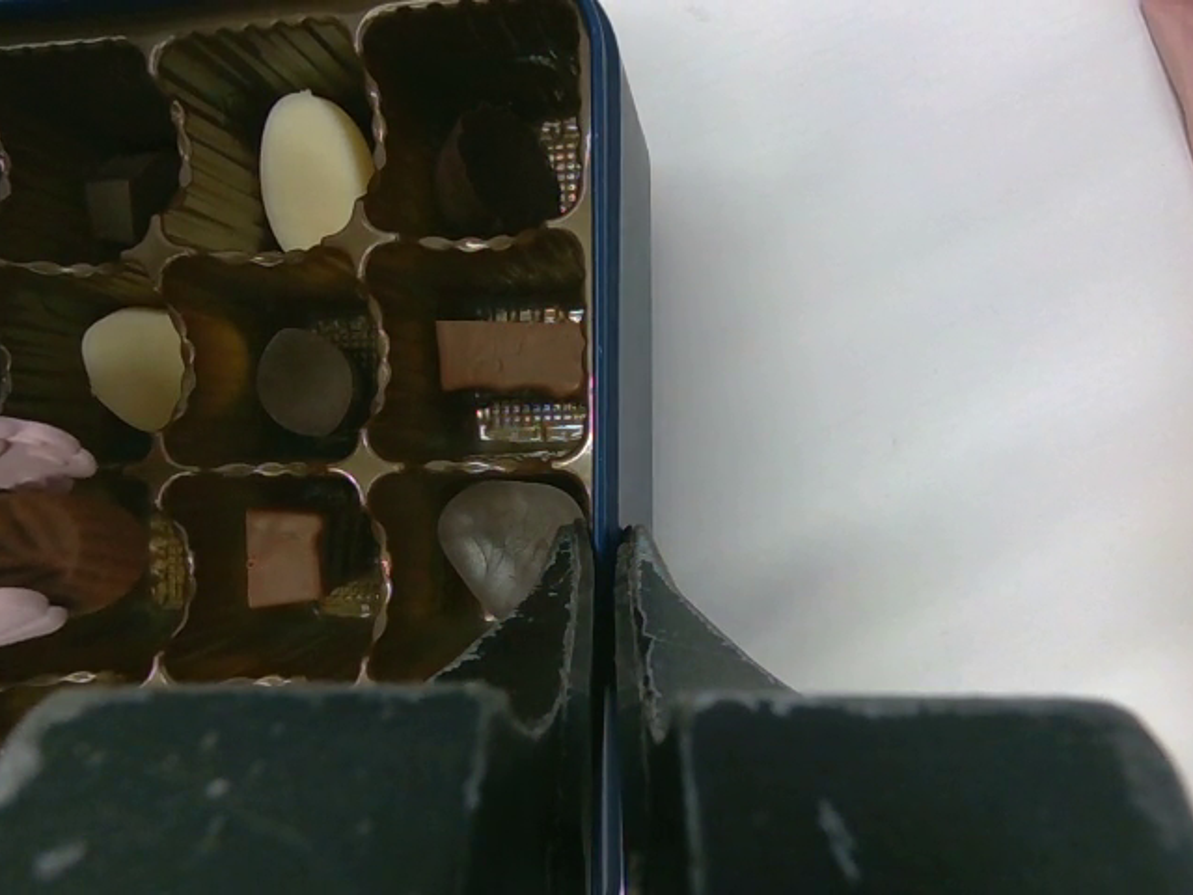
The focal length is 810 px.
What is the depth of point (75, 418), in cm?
18.5
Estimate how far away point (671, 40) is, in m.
0.243
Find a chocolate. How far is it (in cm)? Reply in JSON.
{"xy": [58, 545], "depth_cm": 16.6}
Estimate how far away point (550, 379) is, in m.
0.177
